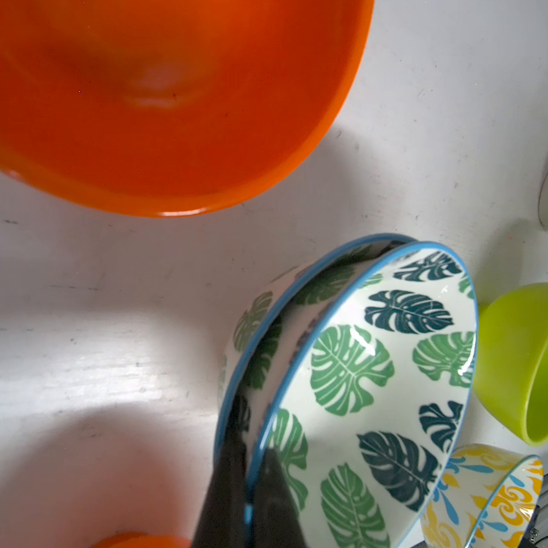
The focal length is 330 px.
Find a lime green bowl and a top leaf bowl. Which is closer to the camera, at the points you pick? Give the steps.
Lime green bowl: at (541, 325), depth ≈ 20.1 cm
Top leaf bowl: at (367, 405), depth ≈ 16.1 cm
Comparison: 16.1 < 20.1
Closer to the camera: top leaf bowl
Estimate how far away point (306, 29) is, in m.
0.089
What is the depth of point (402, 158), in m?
0.181
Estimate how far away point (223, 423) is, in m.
0.088
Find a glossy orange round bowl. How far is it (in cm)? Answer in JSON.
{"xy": [145, 104], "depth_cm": 10.1}
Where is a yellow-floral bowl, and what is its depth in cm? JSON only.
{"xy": [483, 502], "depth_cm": 22.2}
